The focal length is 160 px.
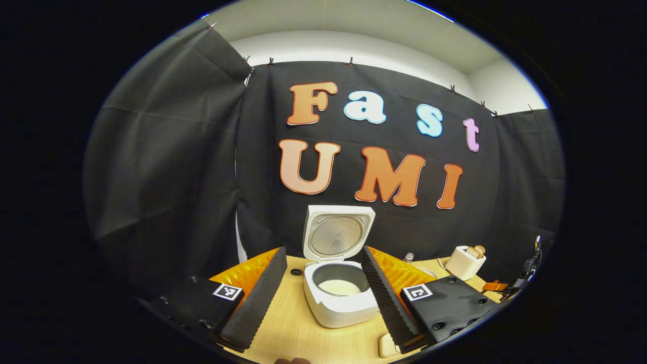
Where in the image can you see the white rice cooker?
(338, 308)

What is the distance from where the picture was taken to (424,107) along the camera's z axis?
0.722m

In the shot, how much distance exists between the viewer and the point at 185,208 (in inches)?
19.45

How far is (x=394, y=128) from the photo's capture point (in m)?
0.760

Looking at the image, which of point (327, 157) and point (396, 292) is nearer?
point (396, 292)

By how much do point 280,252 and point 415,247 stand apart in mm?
963

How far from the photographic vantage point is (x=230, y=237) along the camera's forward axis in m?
0.832

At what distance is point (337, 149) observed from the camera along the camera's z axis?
31.39 inches

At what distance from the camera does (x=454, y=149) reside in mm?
720

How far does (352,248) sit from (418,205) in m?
0.494

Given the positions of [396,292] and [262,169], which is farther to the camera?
[262,169]

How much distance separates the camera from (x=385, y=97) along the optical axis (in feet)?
2.464

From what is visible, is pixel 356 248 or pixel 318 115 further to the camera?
pixel 318 115

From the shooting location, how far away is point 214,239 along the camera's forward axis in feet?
2.227

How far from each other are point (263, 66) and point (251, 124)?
543 mm

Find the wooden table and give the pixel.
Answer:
(298, 328)

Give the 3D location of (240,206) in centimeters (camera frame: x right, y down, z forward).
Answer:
(-51.5, 15.3, 91.0)

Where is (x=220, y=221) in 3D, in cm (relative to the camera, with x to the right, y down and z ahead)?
(-56.3, 23.0, 74.3)

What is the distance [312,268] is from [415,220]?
2.098ft
